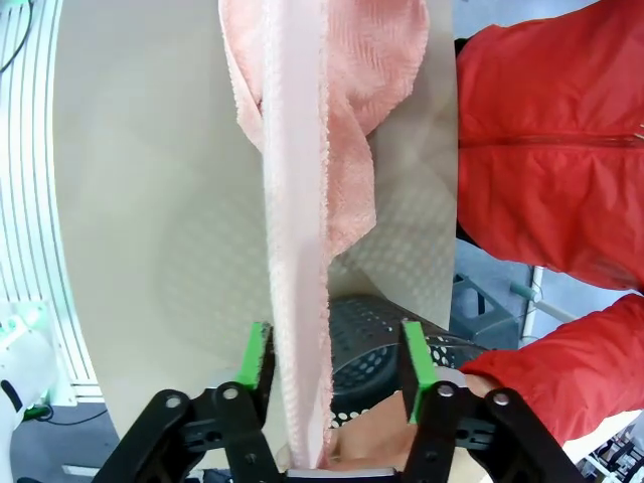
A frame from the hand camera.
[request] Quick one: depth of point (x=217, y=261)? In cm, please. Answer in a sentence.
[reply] The z-distance from the camera to point (x=217, y=261) is 48.2 cm.
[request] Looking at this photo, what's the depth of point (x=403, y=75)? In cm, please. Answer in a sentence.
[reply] The photo places point (x=403, y=75) at a depth of 41.8 cm.
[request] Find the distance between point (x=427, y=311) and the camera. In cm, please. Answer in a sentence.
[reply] Point (x=427, y=311) has a depth from the camera of 58.7 cm.
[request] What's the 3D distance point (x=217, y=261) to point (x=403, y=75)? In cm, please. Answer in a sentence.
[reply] The real-world distance between point (x=217, y=261) and point (x=403, y=75) is approximately 34.6 cm.
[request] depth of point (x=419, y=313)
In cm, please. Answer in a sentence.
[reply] In this image, the depth of point (x=419, y=313) is roughly 58.3 cm.
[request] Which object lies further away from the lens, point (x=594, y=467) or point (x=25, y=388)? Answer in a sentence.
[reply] Out of point (x=594, y=467) and point (x=25, y=388), the one further from the camera is point (x=594, y=467).
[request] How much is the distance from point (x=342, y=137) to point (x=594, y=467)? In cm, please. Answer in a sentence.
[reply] distance from point (x=342, y=137) to point (x=594, y=467) is roughly 391.4 cm
